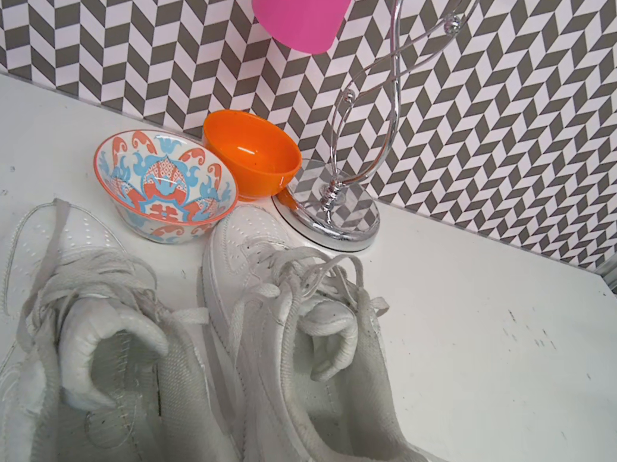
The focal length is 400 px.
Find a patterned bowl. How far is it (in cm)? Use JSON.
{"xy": [167, 186], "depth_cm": 40.9}
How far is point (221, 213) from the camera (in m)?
0.383
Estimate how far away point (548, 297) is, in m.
0.633
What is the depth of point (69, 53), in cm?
45.1
